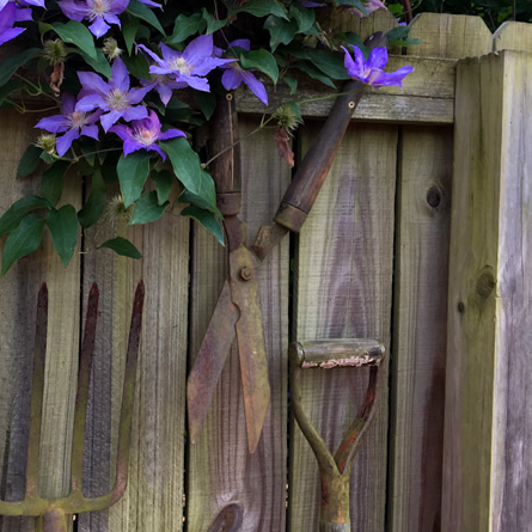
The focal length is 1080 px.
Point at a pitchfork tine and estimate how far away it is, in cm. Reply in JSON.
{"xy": [37, 393], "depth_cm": 133.0}
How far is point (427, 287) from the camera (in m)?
1.56
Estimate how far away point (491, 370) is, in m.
1.46
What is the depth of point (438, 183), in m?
1.56
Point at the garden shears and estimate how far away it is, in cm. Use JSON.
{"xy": [248, 258], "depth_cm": 138.0}
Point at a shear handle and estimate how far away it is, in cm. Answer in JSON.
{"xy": [322, 153], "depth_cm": 141.8}
